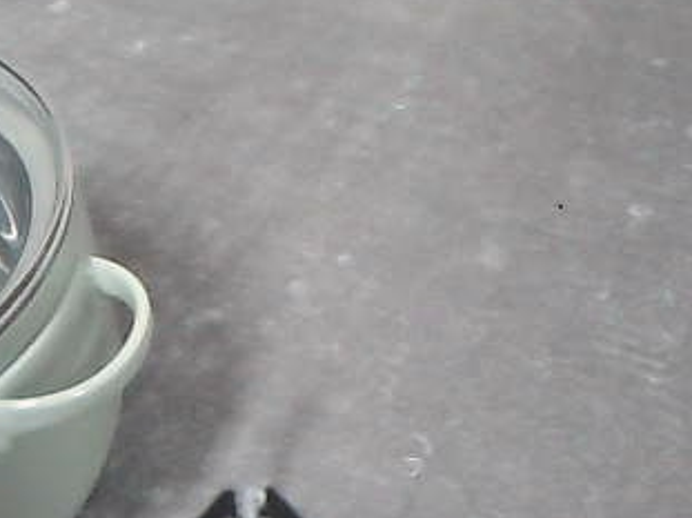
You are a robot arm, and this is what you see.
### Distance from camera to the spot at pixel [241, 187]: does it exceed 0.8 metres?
No

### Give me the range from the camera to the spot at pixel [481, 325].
0.482 metres

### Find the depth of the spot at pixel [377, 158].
0.574 metres

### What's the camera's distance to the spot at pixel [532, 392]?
0.452 metres

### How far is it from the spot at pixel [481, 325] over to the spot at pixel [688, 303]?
0.099 metres

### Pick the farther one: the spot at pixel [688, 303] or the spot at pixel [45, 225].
The spot at pixel [688, 303]

